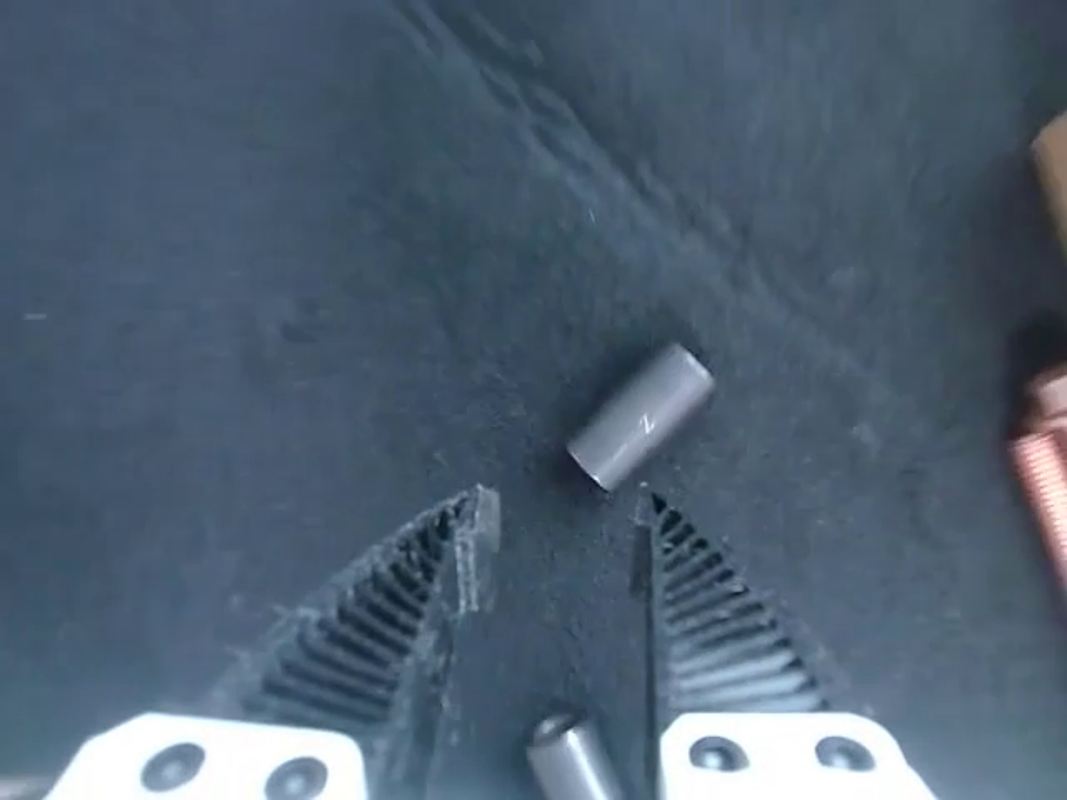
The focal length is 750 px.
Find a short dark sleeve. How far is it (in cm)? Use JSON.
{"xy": [642, 419], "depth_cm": 17.7}
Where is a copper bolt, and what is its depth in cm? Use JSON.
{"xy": [1042, 475], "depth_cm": 17.6}
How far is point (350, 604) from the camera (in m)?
0.103
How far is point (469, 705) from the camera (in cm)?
19.5
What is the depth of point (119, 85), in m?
0.219
